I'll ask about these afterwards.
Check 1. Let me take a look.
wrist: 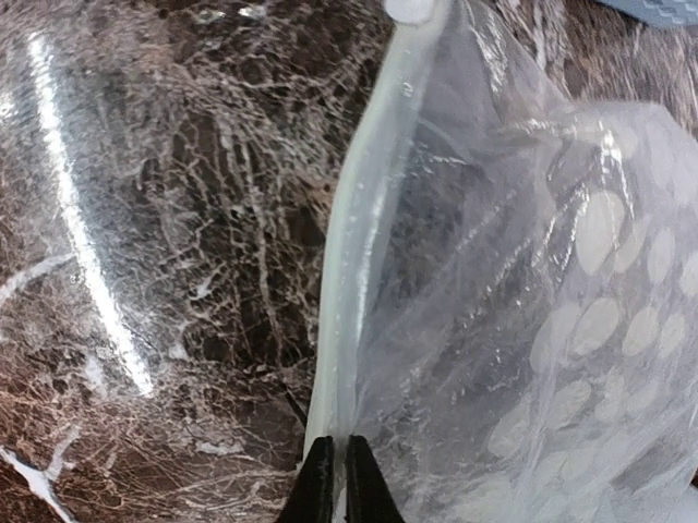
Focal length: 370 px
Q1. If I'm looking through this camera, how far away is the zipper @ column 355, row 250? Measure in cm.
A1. 10.7 centimeters

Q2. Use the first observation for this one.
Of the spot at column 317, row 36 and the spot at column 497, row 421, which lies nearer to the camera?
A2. The spot at column 317, row 36

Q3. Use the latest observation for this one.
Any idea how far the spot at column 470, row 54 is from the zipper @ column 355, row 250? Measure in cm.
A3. 7.5 centimeters

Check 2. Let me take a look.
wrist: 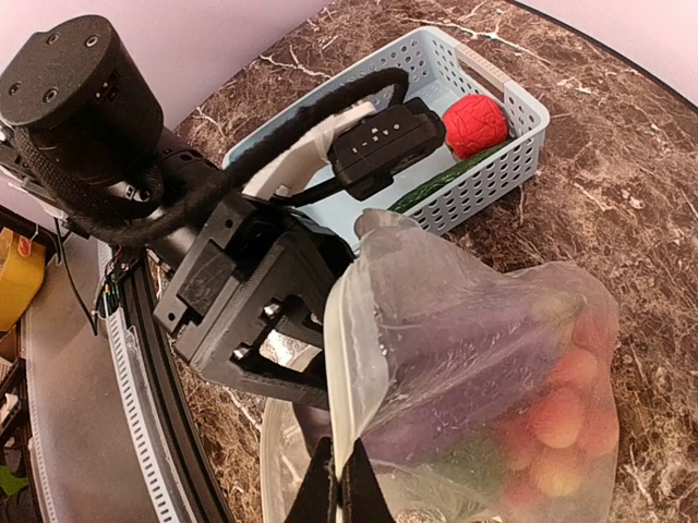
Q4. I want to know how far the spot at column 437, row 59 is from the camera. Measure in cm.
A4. 39.3 centimeters

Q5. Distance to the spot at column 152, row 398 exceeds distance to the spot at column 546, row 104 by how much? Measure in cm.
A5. 7.8 centimeters

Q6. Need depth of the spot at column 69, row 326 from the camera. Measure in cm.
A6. 59.0 centimeters

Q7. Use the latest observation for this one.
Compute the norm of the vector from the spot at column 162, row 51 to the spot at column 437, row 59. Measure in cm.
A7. 50.7 centimeters

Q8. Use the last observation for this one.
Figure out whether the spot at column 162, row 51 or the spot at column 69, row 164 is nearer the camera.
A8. The spot at column 69, row 164

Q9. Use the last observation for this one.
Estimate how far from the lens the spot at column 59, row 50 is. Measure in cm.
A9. 10.0 centimeters

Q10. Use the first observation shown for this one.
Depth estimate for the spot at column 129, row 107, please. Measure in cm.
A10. 8.6 centimeters

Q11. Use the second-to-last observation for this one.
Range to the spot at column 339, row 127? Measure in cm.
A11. 10.1 centimeters

